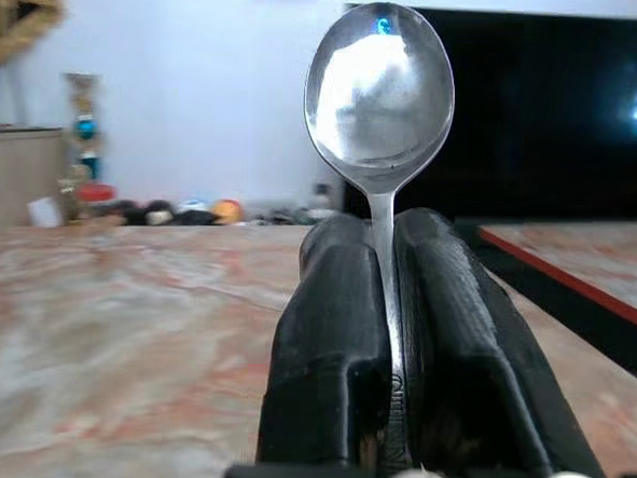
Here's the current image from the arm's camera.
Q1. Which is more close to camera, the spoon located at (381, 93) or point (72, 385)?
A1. The spoon located at (381, 93) is the nearer one.

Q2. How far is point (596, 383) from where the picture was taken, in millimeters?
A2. The camera is 390 mm from point (596, 383).

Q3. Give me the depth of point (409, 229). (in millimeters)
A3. It's about 87 mm away.

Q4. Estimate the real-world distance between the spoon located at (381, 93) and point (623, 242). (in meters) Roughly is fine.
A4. About 0.96 m.

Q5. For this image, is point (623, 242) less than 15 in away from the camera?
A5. No.

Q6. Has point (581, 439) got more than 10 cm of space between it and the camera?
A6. No.

